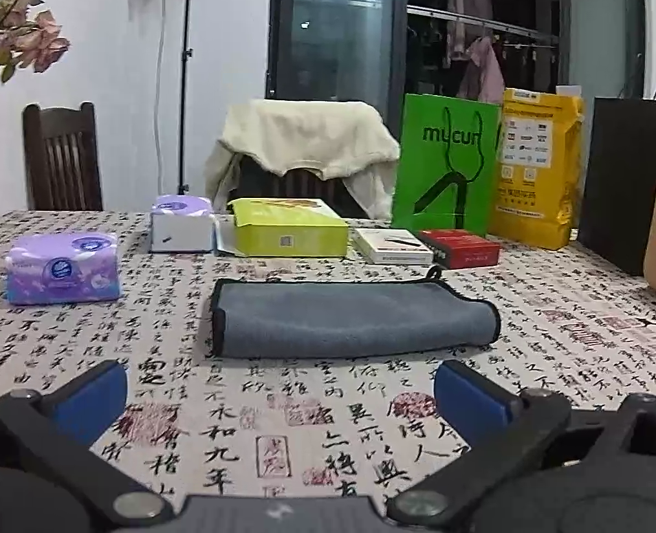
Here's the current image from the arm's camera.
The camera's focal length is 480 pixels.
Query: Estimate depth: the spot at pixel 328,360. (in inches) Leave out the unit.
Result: 17.6
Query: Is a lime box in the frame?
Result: Yes.
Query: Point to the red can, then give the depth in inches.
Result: Not in frame.
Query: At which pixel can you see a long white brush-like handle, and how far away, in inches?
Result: Not found.
